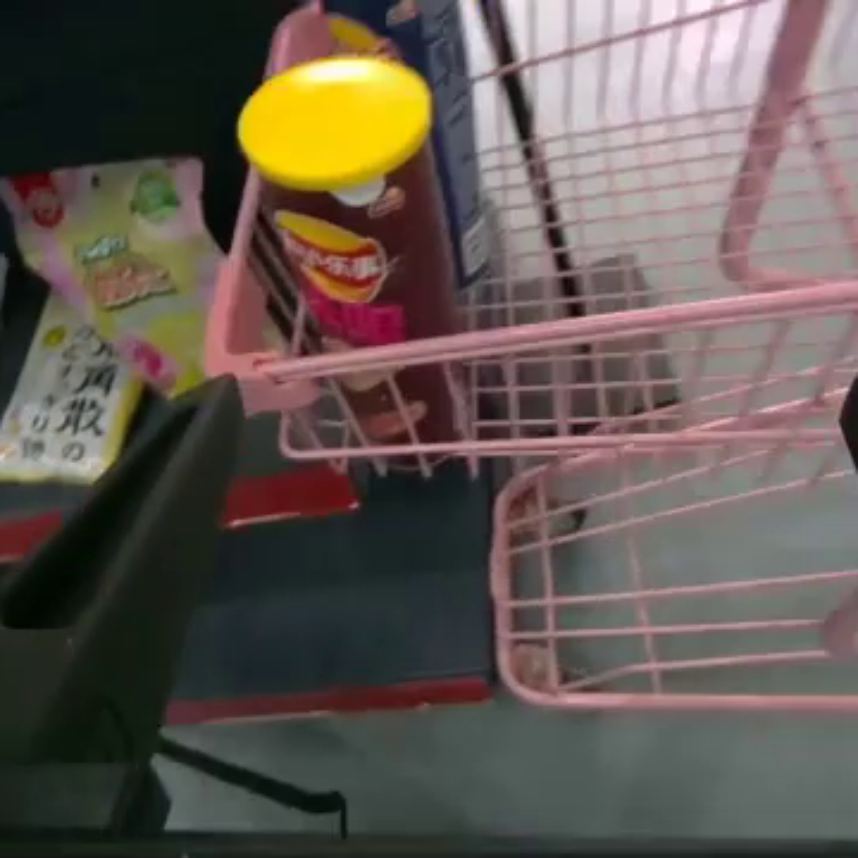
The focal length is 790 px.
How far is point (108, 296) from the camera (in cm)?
56.6
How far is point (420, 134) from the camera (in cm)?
27.7
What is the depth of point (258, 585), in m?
1.029
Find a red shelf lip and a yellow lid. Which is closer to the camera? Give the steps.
Red shelf lip: at (308, 489), depth ~ 60.3 cm
Yellow lid: at (334, 117), depth ~ 28.2 cm
Depths: 28.2 < 60.3
Closer to the camera: yellow lid
